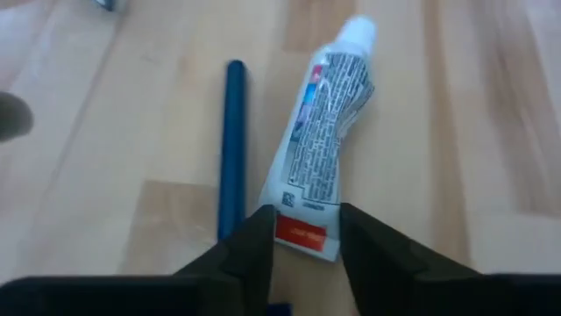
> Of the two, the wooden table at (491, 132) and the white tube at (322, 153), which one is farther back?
It would be the wooden table.
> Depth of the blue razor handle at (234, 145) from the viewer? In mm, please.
It's 120 millimeters away.
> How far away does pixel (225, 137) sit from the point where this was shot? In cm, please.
Around 12.2 centimeters.
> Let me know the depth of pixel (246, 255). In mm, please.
Roughly 65 millimeters from the viewpoint.
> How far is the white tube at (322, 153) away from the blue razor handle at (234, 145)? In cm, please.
Around 3.9 centimeters.
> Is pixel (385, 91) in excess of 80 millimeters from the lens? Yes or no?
yes
